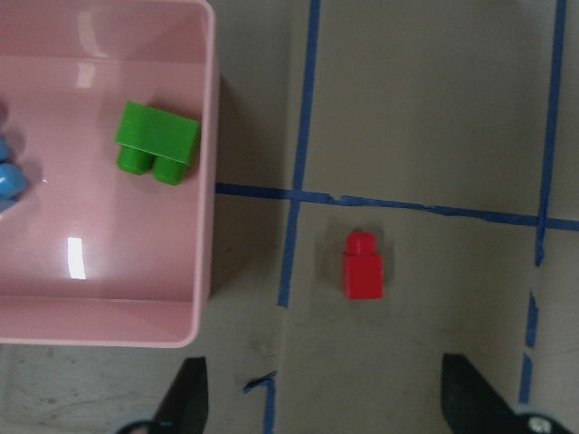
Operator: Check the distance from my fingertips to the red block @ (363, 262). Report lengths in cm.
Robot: ~20.8cm.
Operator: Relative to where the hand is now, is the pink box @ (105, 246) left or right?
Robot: Left.
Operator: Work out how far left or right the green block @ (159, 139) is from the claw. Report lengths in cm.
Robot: 12.2cm to the left.
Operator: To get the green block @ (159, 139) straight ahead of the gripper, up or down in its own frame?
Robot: Up.
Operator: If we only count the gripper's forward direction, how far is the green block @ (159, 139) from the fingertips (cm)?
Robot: ~20.2cm.
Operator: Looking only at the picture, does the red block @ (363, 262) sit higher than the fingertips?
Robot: Yes.
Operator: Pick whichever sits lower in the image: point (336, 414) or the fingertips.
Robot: Point (336, 414).
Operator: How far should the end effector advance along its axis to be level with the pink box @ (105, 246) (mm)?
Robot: ~223mm.
